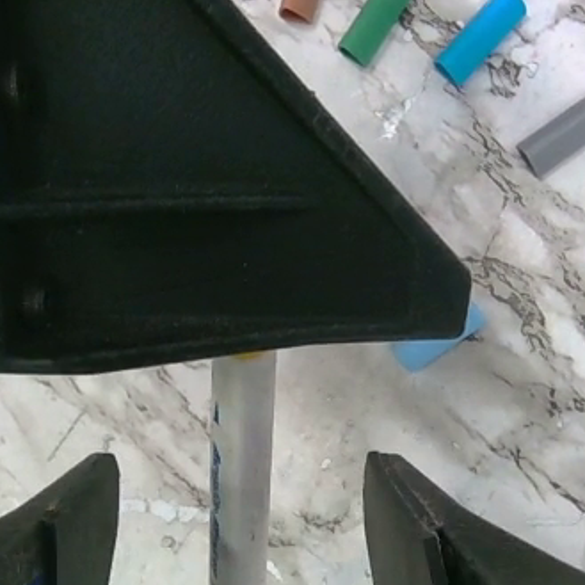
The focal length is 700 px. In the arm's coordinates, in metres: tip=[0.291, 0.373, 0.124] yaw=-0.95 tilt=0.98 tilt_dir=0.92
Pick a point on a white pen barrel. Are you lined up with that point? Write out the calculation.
White pen barrel: at (240, 377)
Spot straight below the gripper: (241, 466)
Offset right in the picture ≈ 0.004 m
Offset up in the picture ≈ 0.018 m
Picture right, in the arm's axes = (cos(yaw), sin(yaw)) = (cos(-0.95), sin(-0.95)) = (0.582, -0.813)
Picture up, in the arm's axes = (-sin(yaw), cos(yaw)) = (0.813, 0.582)
Move = offset right * picture right + offset up * picture up = 0.004 * (0.582, -0.813) + 0.018 * (0.813, 0.582) = (0.017, 0.007) m
Target = tip + move = (0.291, 0.373) + (0.017, 0.007) = (0.308, 0.380) m
Length of the move = sqrt(0.017^2 + 0.007^2) = 0.018 m
Lined up (within 0.02 m)? 0.018 < 0.02, so yes
